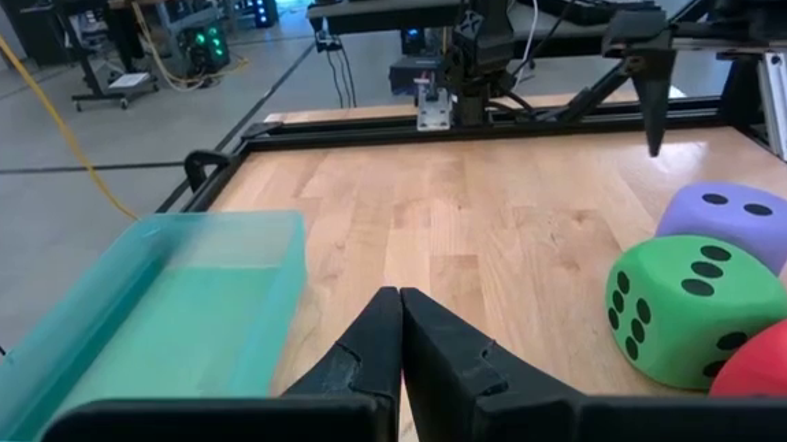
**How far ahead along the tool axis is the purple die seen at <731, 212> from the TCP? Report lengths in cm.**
21.9cm

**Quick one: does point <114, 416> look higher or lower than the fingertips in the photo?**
lower

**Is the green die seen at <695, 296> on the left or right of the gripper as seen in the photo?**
right

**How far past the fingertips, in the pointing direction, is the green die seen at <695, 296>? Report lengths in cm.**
14.4cm

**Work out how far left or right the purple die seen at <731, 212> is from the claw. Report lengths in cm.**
right: 27.2cm

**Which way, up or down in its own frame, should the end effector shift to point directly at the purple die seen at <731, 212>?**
down

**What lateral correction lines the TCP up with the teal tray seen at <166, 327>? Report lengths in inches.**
left: 7.5in

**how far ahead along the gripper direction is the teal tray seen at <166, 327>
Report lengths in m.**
0.260m

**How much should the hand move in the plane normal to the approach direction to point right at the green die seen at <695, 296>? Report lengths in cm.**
right: 19.9cm, down: 7.8cm

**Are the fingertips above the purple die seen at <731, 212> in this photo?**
no

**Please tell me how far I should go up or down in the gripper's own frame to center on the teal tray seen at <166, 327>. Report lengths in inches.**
down: 7.0in

